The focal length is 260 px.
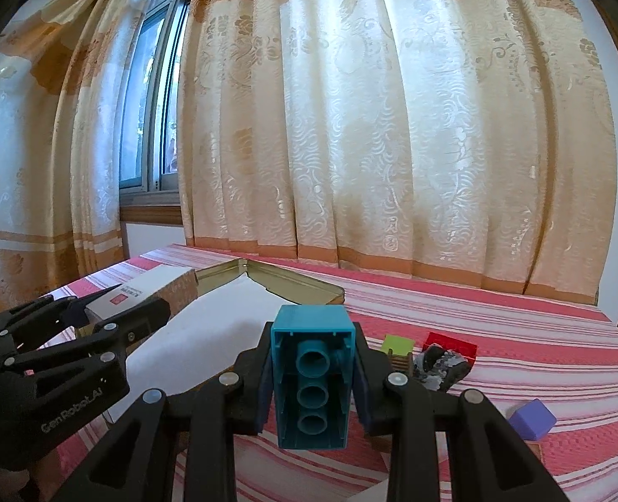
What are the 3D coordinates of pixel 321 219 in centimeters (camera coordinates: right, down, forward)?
(2.5, -6.3, 51.5)

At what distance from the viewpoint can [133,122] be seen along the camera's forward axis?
86.3 cm

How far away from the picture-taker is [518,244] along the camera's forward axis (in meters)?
0.39

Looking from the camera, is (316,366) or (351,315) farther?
(351,315)

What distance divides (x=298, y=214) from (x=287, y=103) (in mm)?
237

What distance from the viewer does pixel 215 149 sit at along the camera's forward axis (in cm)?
54.7

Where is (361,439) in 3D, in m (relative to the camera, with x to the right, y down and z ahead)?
(0.041, 0.145, 0.158)

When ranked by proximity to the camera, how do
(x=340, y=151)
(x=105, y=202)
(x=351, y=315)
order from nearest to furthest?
(x=351, y=315) → (x=340, y=151) → (x=105, y=202)

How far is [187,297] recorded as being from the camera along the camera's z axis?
162 millimetres

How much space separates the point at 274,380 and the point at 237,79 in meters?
0.62

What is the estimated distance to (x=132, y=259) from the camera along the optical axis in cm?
53.7

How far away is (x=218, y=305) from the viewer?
0.35 metres

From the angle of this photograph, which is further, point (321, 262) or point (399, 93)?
point (321, 262)

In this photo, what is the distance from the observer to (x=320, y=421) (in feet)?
0.31

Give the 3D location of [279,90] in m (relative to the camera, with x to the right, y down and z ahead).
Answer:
(-0.061, -0.336, 0.464)

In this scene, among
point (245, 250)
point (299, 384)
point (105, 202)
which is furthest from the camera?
point (105, 202)

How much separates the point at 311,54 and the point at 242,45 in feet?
0.65

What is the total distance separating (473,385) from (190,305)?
0.37 m

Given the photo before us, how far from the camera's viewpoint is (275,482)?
12.0 centimetres

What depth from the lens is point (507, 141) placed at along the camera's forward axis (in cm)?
34.9

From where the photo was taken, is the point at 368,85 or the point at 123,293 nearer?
the point at 123,293

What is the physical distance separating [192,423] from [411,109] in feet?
1.71

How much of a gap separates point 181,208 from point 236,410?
26.88 inches
